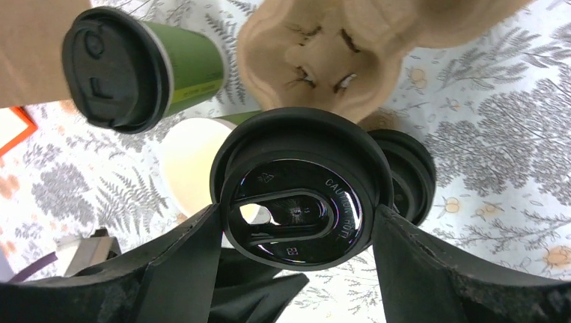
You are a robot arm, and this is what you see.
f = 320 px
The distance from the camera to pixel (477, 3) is 18.2 cm.
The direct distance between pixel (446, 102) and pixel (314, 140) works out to 17.6 cm.
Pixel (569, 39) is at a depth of 21.5 cm.
